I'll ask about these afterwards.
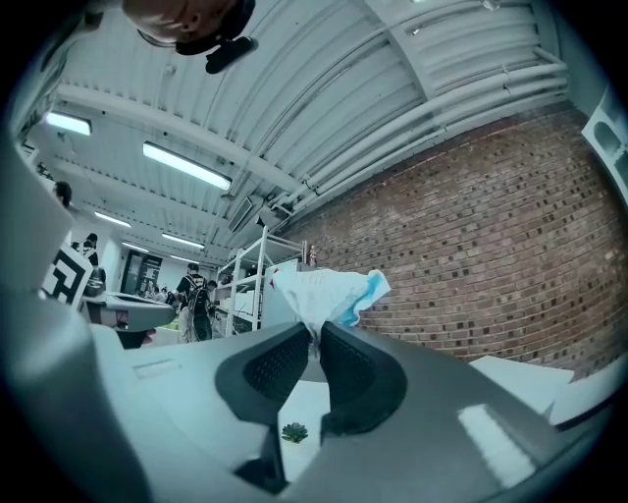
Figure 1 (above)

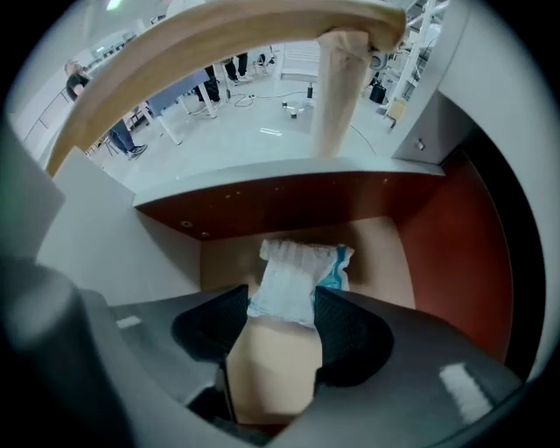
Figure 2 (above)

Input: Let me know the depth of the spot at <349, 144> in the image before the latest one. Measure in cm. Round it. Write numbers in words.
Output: One hundred forty-five centimetres.
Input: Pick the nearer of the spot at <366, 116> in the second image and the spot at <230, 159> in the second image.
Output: The spot at <230, 159> in the second image.
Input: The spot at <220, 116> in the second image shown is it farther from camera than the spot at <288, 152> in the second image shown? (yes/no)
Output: Yes.
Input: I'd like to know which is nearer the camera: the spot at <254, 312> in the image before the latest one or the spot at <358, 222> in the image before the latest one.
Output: The spot at <254, 312> in the image before the latest one.
